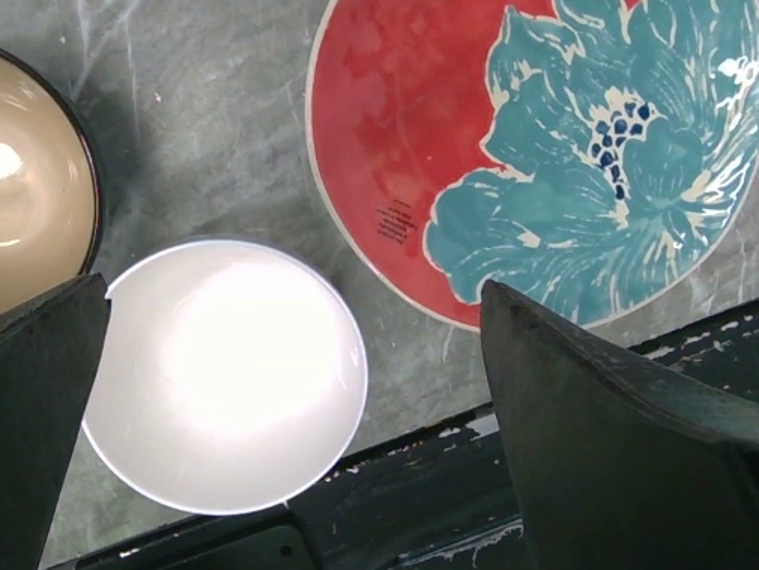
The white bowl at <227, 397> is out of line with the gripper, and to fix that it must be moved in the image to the right.
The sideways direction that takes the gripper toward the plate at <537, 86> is right.
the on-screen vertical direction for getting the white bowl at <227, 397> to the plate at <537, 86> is up
